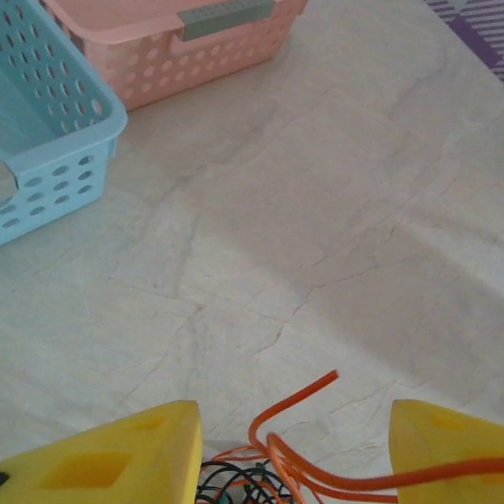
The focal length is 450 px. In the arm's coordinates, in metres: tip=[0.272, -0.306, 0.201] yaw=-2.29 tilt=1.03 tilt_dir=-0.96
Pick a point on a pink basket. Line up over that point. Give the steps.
Pink basket: pixel (196, 36)
Going straight down, the gripper lands at: (171, 480)
Error right in the image ≈ -0.027 m (measured in the arm's xy plane; from this camera angle, the point appears right of the landing spot)
Error up in the image ≈ 0.251 m
Image right, in the arm's axes = (cos(yaw), sin(yaw)) = (cos(-2.29), sin(-2.29)) = (-0.659, -0.752)
Image up, in the arm's axes = (-sin(yaw), cos(yaw)) = (0.752, -0.659)
Move = error right · image right + error up · image up = -0.027 · (-0.659, -0.752) + 0.251 · (0.752, -0.659) = (0.207, -0.145) m
New position = tip + move = (0.272, -0.306) + (0.207, -0.145) = (0.479, -0.451) m
Length of the move = √(0.207² + (-0.145)²) = 0.253 m
Lined up before moving (within 0.02 m)? 0.253 ≥ 0.02, so no
